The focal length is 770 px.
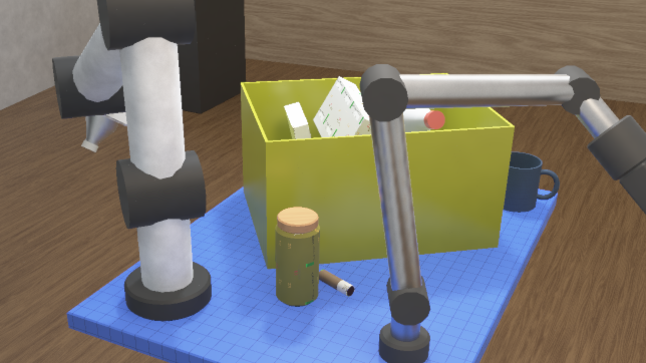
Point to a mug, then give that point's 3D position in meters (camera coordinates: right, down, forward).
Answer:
[526,183], at (0.374, 0.003, 1.429)

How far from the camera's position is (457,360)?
3.405ft

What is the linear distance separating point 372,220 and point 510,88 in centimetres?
36.6

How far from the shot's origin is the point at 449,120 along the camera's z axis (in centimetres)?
149.4

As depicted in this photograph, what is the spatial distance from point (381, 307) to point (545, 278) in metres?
1.850

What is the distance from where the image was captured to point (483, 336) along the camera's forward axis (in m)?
1.090

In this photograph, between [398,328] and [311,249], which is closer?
[398,328]

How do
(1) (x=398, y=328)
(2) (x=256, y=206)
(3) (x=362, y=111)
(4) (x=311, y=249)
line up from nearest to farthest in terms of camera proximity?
(1) (x=398, y=328) → (4) (x=311, y=249) → (3) (x=362, y=111) → (2) (x=256, y=206)

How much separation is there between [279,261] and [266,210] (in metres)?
0.109

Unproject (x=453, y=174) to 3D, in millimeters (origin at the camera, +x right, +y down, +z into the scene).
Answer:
(211, -10, 1249)

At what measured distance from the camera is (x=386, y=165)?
91.2cm

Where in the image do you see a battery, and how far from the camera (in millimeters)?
[336,283], 1182 millimeters

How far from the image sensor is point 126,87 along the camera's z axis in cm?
100.5

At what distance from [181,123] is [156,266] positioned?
21.0 centimetres

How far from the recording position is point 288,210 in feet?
3.709

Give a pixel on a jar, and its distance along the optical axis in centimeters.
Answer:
[297,257], 110.6 centimeters

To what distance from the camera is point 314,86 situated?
4.759 feet

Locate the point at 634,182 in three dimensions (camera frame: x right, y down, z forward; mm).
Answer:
(405, 1, 1009)

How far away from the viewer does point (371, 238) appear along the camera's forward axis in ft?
4.146

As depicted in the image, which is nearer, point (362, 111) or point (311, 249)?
point (311, 249)
